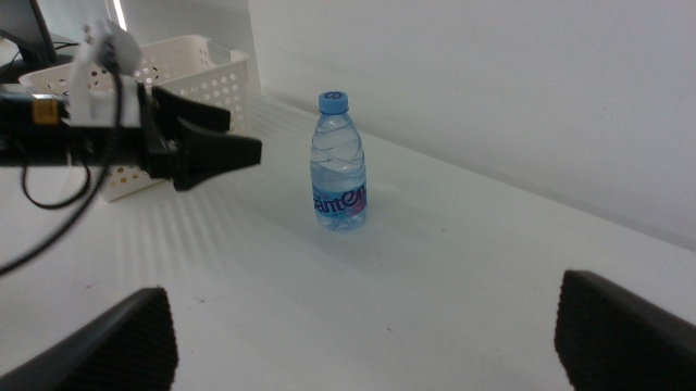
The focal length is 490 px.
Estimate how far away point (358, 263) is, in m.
0.540
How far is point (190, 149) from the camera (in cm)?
37.7
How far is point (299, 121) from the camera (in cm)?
84.2
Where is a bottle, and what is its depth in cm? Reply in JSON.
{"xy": [338, 163], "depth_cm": 54.3}
